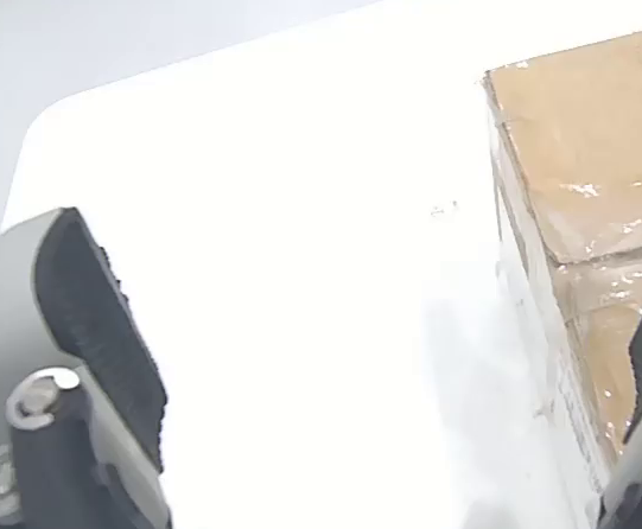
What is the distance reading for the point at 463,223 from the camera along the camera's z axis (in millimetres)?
424

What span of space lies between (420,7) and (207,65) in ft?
0.76

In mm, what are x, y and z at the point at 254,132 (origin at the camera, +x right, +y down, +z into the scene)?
(-62, -124, 537)

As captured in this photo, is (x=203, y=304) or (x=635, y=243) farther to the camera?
(x=203, y=304)

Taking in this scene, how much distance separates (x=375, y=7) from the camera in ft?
1.89

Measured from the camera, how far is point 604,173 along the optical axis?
0.669 feet

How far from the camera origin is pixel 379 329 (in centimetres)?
40.3

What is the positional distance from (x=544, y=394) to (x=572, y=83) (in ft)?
0.62

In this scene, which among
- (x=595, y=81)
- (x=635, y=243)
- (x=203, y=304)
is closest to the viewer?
(x=635, y=243)

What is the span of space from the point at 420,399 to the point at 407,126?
239 mm

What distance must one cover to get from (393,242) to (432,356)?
0.317ft

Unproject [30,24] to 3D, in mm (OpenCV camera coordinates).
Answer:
(-1007, -830, 1993)

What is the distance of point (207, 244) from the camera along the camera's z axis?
0.49 m

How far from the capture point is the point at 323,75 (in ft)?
1.80

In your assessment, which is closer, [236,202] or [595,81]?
[595,81]

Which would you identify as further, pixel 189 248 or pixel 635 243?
pixel 189 248

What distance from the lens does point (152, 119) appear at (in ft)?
1.92

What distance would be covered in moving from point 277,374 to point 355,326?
64mm

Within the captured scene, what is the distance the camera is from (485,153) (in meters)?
0.45

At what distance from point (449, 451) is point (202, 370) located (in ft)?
0.61

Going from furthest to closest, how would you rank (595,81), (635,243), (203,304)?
(203,304), (595,81), (635,243)

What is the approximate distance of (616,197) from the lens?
7.72 inches

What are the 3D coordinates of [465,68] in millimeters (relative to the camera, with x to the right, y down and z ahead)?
(132, -180, 500)
